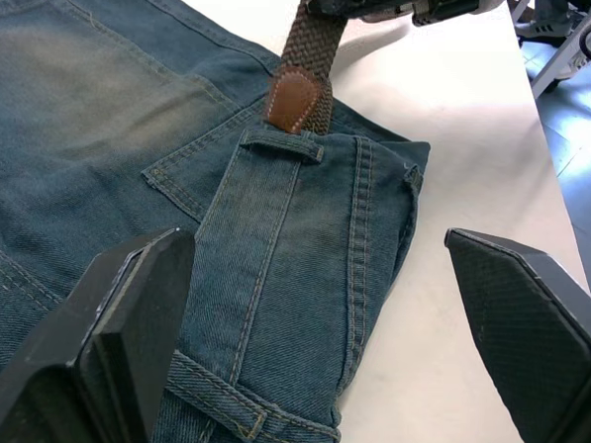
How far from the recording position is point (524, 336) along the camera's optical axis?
0.235 ft

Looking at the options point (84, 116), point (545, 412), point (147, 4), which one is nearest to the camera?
point (545, 412)

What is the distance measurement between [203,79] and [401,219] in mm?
185

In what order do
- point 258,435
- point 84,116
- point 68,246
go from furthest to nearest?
point 84,116, point 68,246, point 258,435

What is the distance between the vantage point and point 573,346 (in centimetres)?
6.0

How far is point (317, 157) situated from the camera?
0.817 feet

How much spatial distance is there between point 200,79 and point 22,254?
176 mm

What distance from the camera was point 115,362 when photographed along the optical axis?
6.0cm

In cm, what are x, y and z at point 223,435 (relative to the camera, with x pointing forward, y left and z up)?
(16.0, 3.0, -8.9)

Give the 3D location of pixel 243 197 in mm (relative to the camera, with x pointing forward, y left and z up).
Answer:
(231, 31, 14)

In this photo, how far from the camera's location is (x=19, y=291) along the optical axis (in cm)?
19.2

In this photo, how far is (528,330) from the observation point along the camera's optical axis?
0.231ft

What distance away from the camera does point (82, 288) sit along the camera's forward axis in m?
0.066

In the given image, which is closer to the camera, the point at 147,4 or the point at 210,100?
the point at 210,100

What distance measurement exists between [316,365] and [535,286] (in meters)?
0.133

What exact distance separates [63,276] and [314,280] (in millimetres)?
128

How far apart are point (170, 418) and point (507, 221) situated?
264mm

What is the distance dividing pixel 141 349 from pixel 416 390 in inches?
7.06

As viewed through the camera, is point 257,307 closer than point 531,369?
No

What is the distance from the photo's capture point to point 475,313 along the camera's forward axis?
0.091 metres

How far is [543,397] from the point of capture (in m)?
0.067

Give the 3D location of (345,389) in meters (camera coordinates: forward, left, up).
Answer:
(0.200, -0.026, -0.087)
